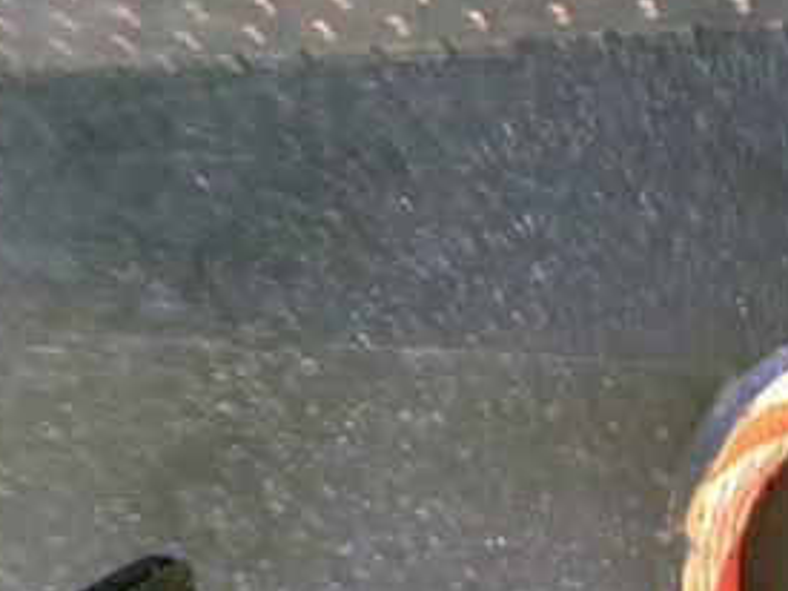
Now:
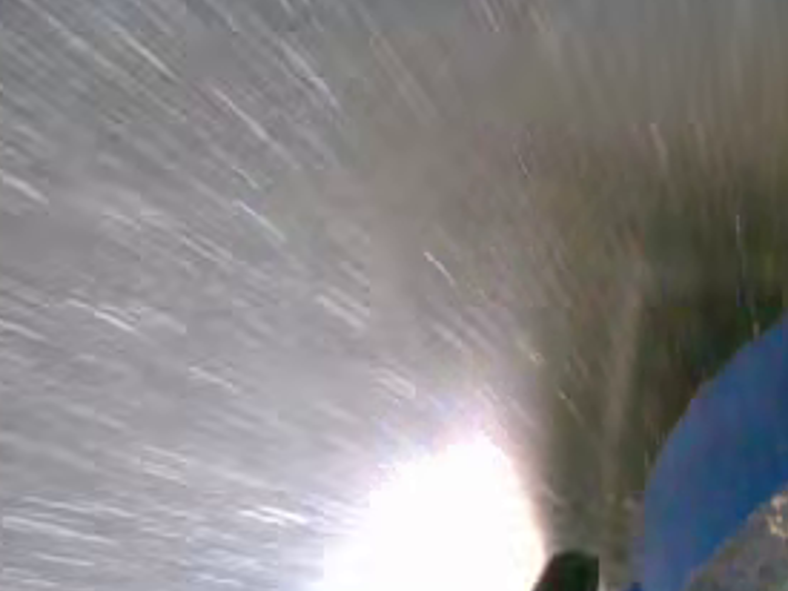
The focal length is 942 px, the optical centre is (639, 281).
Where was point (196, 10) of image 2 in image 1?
[486, 242]
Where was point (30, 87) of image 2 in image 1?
[387, 287]
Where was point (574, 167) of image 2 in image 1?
[703, 322]
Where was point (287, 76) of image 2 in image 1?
[535, 276]
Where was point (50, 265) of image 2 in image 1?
[383, 389]
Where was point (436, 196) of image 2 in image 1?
[618, 342]
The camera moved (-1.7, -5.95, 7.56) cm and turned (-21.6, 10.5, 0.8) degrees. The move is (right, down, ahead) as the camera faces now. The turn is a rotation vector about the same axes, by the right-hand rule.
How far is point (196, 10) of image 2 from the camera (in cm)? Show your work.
Same point in image 1: (486, 242)
Lens distortion: small
Corrected for the turn = (486, 242) rotated by (21.6, -10.5, -0.8) degrees = (271, -147)
Parallax in y = -147 − 10 = -157 px
Pixels from centre = -147 − 281 = -428 px
Depth = (focal length × move down − pixels from centre × move ahead) / parallax = (942 × (-5.95) − (-428) × 7.56) / (-157) = (-5604.9 − (-3235.68)) / (-157) = -2369.22 / (-157) = 15.1 cm
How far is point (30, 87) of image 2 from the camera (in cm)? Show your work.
Same point in image 1: (387, 287)
Lens distortion: small
Corrected for the turn = (387, 287) rotated by (21.6, -10.5, -0.8) degrees = (158, -94)
Parallax in y = -94 − 87 = -181 px
Pixels from centre = -94 − 281 = -375 px
Depth = (focal length × move down − pixels from centre × move ahead) / parallax = (942 × (-5.95) − (-375) × 7.56) / (-181) = (-5604.9 − (-2835)) / (-181) = -2769.9 / (-181) = 15.3 cm
